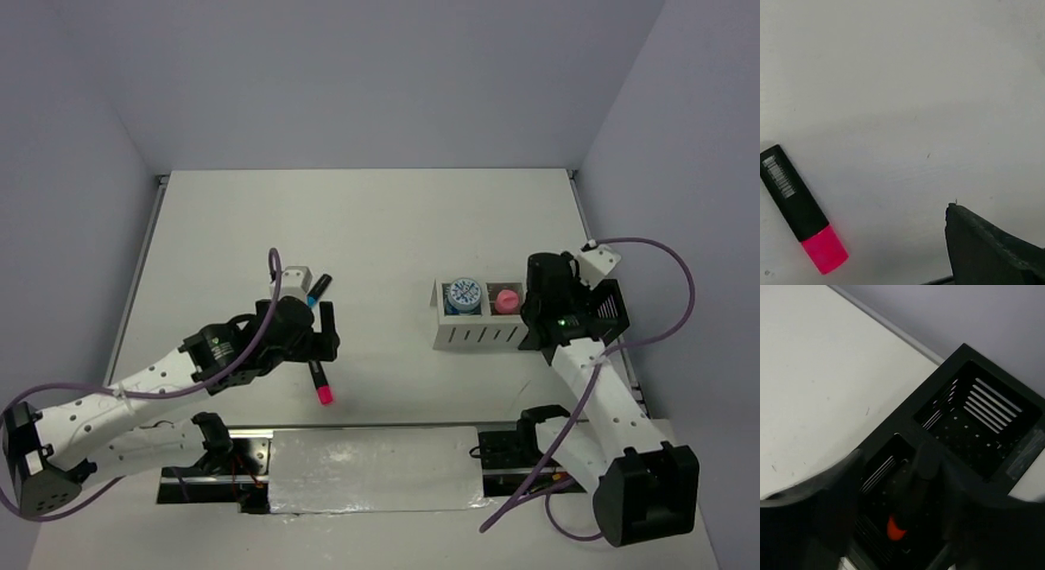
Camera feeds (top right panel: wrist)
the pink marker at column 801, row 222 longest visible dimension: 10.4 centimeters.
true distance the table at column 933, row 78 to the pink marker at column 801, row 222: 15.9 centimeters.
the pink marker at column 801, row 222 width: 2.5 centimeters.
